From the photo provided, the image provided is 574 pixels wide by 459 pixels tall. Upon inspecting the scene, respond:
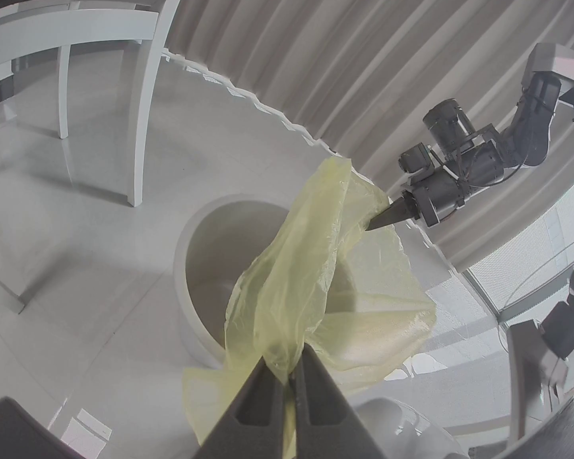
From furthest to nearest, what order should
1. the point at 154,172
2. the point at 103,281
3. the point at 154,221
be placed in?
the point at 154,172 > the point at 154,221 > the point at 103,281

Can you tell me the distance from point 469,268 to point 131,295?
2.351m

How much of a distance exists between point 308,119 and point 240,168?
783 mm

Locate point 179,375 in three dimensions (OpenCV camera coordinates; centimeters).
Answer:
(-18.4, 25.0, 27.9)

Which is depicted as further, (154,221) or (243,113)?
(243,113)

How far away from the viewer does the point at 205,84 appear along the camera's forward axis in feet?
3.509

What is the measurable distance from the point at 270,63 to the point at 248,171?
90.0 cm

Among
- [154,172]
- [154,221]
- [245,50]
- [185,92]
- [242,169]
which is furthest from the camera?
[245,50]

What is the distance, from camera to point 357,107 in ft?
3.597

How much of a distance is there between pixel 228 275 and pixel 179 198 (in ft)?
0.829

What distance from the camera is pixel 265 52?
1.033 metres

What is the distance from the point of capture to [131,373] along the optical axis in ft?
0.777

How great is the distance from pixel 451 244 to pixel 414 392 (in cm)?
128.4

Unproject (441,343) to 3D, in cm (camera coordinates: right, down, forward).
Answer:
(71.7, 52.2, 73.5)

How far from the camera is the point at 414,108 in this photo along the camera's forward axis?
3.166ft

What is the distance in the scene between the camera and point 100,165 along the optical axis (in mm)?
413

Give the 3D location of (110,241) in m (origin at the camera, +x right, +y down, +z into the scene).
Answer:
(-0.363, 0.021, 0.341)

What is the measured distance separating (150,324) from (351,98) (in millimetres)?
1377

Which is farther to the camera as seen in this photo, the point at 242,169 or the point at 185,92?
the point at 185,92

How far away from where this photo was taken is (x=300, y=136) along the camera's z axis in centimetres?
122.0

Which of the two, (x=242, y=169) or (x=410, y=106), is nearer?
(x=242, y=169)

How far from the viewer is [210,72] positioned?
117.1 cm

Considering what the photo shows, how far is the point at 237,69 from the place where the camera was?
113.0 centimetres
